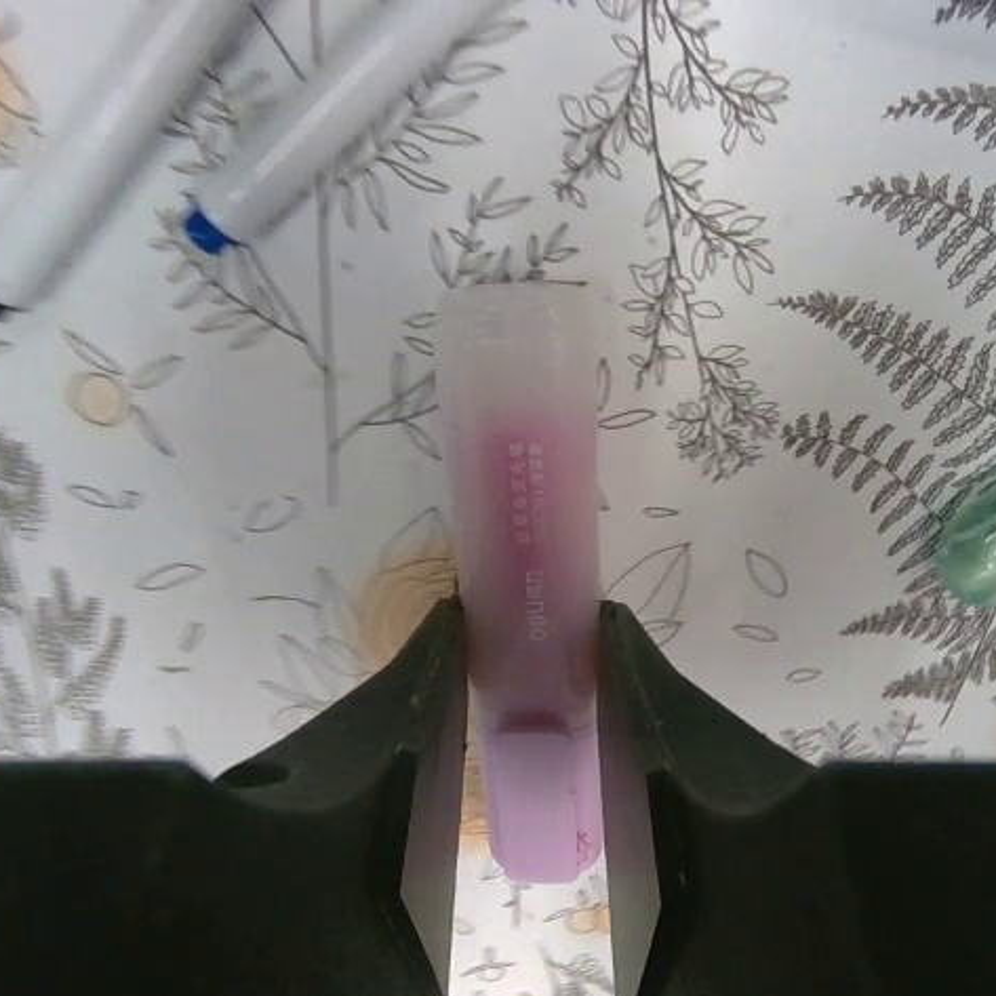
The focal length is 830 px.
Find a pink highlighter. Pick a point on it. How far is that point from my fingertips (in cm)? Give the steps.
Where the fingertips would meet: at (536, 621), depth ≈ 14.9 cm
Pink highlighter: at (516, 359), depth ≈ 11.7 cm
Forward = object depth - fingertip depth = 11.7 - 14.9 = -3.2 cm
Right of the fingertips ≈ -0.2 cm
Down from the fingertips ≈ -4.1 cm
Total distance = √(forward² + right² + down²) = √((-3.2)² + (-0.2)² + (-4.1)²) = 5.2 cm
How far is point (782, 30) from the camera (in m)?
0.11
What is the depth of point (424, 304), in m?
0.13
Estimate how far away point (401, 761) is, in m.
0.08
